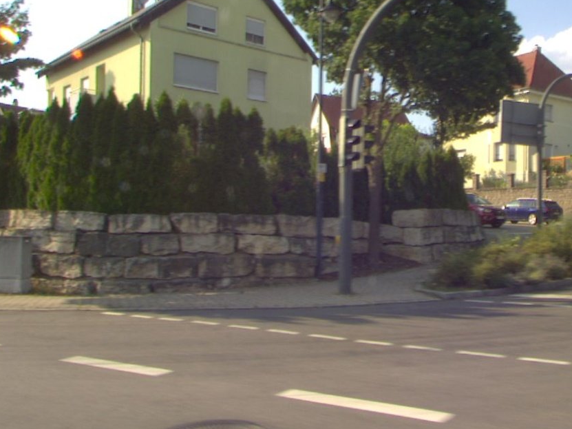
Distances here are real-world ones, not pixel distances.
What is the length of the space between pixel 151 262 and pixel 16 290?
2.82 meters

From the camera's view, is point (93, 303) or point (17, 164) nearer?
point (93, 303)

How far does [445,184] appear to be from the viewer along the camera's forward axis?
852 inches

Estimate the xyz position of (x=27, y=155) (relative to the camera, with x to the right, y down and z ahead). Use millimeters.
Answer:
(-6533, -1442, 17968)

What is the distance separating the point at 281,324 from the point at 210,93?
962 inches

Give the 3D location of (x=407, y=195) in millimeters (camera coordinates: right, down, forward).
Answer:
(3573, -518, 19603)

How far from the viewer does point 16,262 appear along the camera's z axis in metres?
14.8

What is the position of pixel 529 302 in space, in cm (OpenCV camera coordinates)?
(436, 152, 1174)

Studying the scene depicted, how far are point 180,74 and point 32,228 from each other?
17318 mm

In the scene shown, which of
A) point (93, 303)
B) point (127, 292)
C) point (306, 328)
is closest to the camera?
point (306, 328)

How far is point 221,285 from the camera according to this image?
1483 cm

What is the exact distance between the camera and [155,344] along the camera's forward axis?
8551 millimetres

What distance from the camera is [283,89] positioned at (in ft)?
117

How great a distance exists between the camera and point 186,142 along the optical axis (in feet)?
51.8

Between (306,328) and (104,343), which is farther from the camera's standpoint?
(306,328)

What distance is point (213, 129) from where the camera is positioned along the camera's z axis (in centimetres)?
1578

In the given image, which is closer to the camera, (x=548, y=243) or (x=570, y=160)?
(x=548, y=243)

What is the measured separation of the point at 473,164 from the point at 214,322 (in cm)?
4187

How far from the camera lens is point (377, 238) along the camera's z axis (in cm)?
1781

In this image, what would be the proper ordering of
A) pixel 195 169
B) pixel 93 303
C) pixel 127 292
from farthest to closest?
1. pixel 195 169
2. pixel 127 292
3. pixel 93 303

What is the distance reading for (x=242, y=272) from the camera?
49.8 ft

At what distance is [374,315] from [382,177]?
34.0 ft

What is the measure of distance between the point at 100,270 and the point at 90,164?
2.60 m
